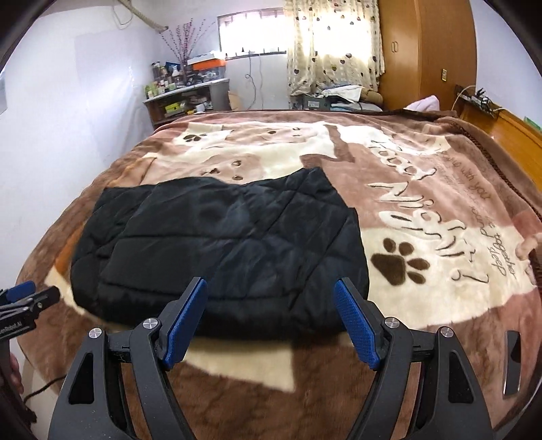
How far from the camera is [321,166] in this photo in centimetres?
61.1

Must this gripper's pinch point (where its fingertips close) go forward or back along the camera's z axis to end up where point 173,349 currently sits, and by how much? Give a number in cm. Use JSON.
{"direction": "back", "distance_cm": 6.3}

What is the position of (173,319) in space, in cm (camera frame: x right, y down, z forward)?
(-4.2, 3.9, 7.9)

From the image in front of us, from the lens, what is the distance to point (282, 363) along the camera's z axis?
246 millimetres

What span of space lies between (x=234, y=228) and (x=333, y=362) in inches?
9.13

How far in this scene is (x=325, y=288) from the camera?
242mm

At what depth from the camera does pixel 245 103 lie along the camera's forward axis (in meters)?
1.84

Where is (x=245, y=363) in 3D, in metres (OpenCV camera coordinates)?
(-0.035, 0.188, 0.249)

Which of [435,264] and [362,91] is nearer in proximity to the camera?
[435,264]

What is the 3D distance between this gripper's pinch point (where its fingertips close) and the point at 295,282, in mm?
122

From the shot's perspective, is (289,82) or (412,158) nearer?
(412,158)

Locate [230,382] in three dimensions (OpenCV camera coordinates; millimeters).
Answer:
(-54, 211, 228)

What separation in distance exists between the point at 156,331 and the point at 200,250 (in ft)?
0.63

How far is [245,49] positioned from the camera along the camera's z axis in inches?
57.84

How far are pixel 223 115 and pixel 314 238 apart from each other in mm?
1160

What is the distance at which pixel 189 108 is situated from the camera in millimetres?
1598

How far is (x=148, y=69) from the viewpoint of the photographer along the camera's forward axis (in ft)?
4.48

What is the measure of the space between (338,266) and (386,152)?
2.115ft

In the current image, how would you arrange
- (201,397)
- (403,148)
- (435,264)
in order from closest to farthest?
(201,397)
(435,264)
(403,148)

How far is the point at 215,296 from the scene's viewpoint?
0.767 ft

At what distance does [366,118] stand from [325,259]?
3.571ft

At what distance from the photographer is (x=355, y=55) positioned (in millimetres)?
1330

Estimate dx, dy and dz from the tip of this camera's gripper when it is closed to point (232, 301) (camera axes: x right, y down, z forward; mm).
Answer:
(-45, 49, 105)

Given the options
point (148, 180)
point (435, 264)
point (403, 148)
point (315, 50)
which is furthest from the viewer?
point (315, 50)

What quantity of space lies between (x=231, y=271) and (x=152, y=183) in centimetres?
53.6

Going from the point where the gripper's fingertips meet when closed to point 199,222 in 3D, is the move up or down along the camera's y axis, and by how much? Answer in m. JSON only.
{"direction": "up", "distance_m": 0.044}
